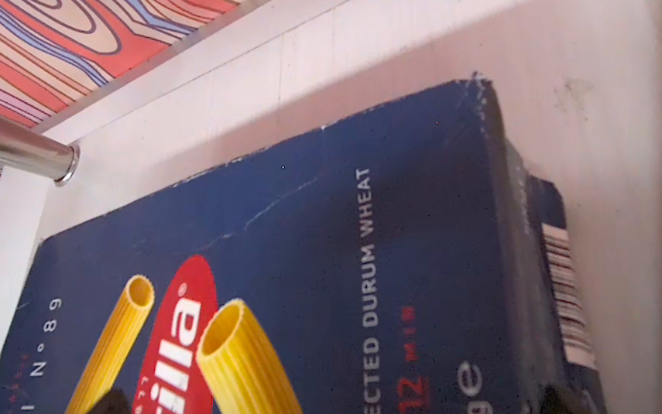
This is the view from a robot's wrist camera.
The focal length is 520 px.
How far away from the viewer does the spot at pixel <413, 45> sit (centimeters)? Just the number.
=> 22.7
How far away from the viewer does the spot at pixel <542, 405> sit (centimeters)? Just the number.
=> 9.8
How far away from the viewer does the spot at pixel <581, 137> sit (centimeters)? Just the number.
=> 17.4
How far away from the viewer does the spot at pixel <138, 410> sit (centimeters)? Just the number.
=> 15.7
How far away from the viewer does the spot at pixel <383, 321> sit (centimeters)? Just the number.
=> 11.9
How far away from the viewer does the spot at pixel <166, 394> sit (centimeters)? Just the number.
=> 15.3
